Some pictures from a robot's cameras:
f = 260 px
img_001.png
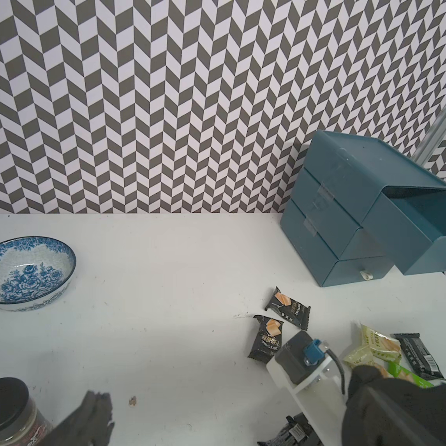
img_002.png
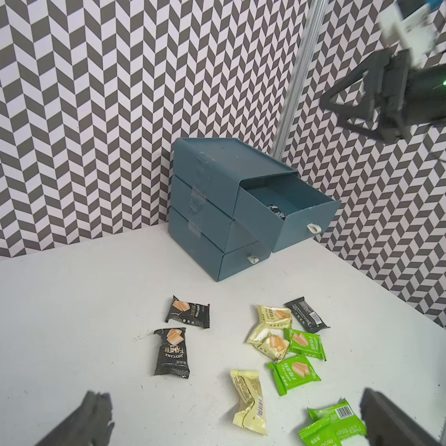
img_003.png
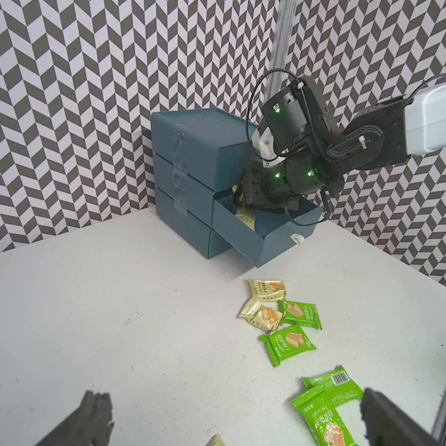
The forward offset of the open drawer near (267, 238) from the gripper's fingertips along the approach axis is 34 cm.
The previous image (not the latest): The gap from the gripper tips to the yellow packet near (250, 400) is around 33 cm.
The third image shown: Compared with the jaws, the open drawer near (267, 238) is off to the right.
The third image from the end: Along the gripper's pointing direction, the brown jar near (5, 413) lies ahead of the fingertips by 7 cm.
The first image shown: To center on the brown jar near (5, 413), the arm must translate left.
